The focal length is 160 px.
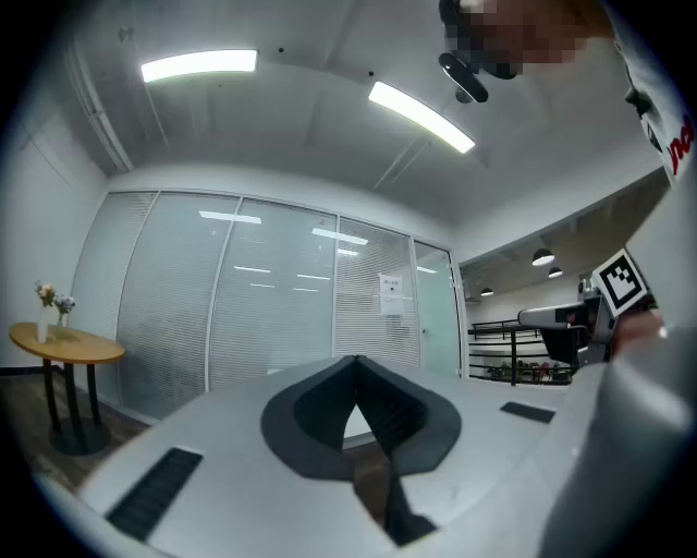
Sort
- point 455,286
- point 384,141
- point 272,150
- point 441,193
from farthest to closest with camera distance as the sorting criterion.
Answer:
point 441,193 → point 455,286 → point 384,141 → point 272,150

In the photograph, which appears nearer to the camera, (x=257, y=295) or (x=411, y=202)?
(x=257, y=295)

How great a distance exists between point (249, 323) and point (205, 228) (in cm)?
105.1

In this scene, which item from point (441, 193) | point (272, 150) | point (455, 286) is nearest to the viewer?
point (272, 150)

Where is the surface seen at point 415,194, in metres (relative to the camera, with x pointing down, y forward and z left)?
(-1.464, 2.622, -1.138)

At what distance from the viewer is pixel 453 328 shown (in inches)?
86.54

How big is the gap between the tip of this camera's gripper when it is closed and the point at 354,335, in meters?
1.550

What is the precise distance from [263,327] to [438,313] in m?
2.186

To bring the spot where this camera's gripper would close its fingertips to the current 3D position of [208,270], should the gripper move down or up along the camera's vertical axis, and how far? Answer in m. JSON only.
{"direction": "up", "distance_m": 0.109}

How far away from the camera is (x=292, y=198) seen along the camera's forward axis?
5.621 ft

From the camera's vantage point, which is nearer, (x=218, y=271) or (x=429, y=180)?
(x=218, y=271)

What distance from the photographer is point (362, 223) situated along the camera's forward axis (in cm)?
199.0

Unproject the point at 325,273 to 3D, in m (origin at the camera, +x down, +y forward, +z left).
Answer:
(-0.040, 1.630, 0.263)

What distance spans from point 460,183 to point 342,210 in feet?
8.171

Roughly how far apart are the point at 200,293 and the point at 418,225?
2867 millimetres

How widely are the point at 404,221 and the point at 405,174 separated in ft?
3.321

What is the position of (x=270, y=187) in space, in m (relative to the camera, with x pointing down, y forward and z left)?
(-1.029, 1.647, 0.930)

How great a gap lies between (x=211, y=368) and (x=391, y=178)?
3.235 metres

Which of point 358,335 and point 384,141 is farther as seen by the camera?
point 384,141

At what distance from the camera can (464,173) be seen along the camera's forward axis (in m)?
2.333

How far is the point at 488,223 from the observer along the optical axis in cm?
207.6

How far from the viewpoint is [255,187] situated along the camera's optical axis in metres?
1.575

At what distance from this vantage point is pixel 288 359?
1282 mm

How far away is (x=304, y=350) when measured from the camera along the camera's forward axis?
1.354m

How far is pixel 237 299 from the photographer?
1.254 metres

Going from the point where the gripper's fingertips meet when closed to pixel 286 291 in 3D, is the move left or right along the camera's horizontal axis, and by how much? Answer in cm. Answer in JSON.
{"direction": "left", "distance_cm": 59.7}

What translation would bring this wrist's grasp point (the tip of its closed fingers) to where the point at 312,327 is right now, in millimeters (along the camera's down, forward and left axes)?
(409, 1327, 366)
